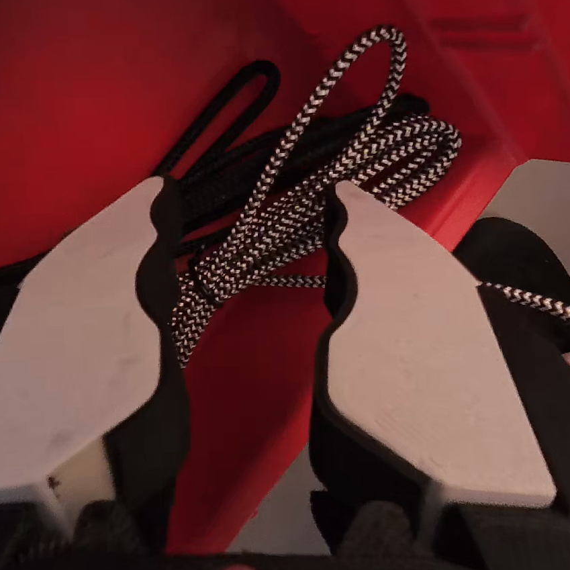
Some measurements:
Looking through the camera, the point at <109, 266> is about 10 cm away.
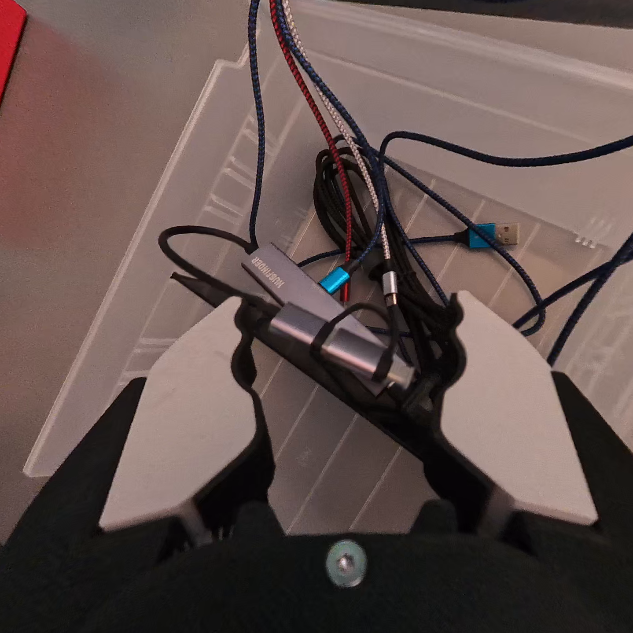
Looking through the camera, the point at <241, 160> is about 20 cm away.
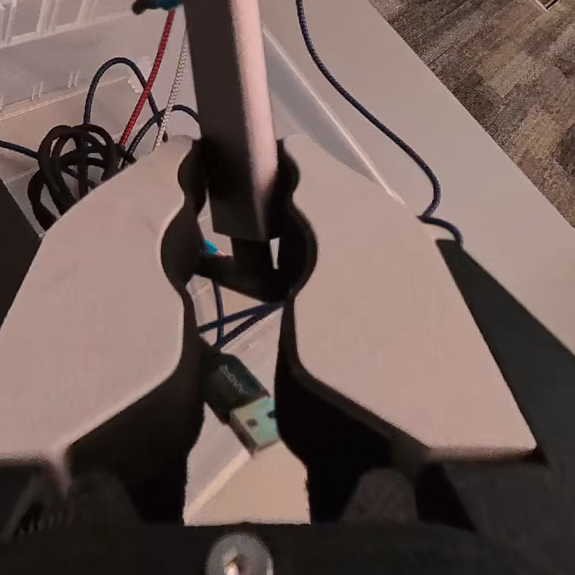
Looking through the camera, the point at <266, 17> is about 42 cm away.
